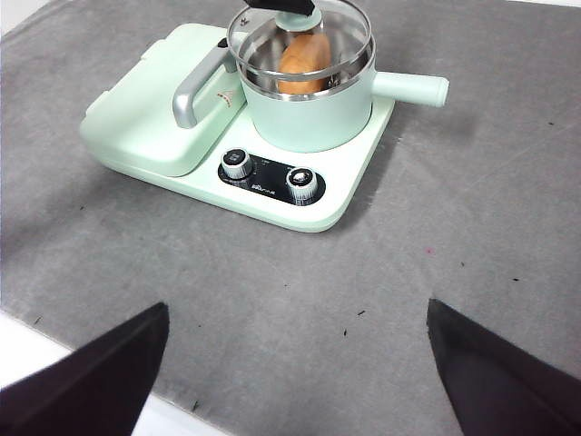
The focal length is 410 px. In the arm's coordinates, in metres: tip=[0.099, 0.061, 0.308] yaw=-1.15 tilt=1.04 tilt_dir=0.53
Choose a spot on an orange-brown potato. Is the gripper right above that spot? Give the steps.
Orange-brown potato: at (307, 54)
Spot straight below the gripper: below the picture
Offset right in the picture ~ -0.015 m
Offset up in the picture ~ 0.366 m
Picture right, in the arm's axes = (cos(yaw), sin(yaw)) = (cos(-1.15), sin(-1.15)) = (0.408, -0.913)
Picture up, in the arm's axes = (-sin(yaw), cos(yaw)) = (0.913, 0.408)
Move = offset right * picture right + offset up * picture up = -0.015 * (0.408, -0.913) + 0.366 * (0.913, 0.408) = (0.328, 0.163) m
New position = tip + move = (0.099, 0.061) + (0.328, 0.163) = (0.427, 0.224) m
Distance to move = sqrt(0.328**2 + 0.163**2) = 0.366 m
Lined up (within 0.02 m)? 0.366 >= 0.02, so no
